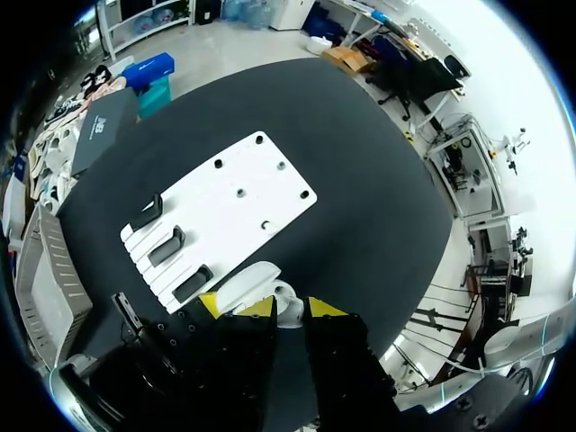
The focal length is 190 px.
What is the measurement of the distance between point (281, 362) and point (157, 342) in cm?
23.4

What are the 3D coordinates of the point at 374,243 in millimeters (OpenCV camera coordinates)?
(160, 33, 342)

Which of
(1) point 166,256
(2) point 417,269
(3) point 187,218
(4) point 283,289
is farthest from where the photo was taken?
(2) point 417,269

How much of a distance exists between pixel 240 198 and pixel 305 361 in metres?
0.294

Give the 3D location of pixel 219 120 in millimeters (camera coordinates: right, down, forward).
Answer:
(-133, -194, 291)

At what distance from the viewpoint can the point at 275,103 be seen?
0.330 metres

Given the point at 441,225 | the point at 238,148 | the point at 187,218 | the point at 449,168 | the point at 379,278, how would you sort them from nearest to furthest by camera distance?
the point at 187,218 < the point at 238,148 < the point at 379,278 < the point at 441,225 < the point at 449,168

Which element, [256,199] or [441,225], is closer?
[256,199]

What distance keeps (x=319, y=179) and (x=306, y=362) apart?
1.070 feet

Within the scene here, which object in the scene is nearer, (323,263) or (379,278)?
(323,263)

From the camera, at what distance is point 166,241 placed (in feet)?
0.712

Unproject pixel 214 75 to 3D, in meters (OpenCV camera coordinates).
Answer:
(-0.658, -1.288, 1.135)

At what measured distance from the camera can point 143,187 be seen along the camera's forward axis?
0.778ft

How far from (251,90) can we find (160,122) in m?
0.198

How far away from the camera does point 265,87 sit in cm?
33.1

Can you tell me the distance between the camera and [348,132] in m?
0.369

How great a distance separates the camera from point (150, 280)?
216 millimetres

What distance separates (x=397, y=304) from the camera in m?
0.341

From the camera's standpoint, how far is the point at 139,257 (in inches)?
8.46

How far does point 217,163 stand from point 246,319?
23.8cm

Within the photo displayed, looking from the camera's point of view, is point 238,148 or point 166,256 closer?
point 166,256

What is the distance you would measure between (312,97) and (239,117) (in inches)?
7.09

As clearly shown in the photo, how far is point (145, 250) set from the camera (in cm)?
22.0
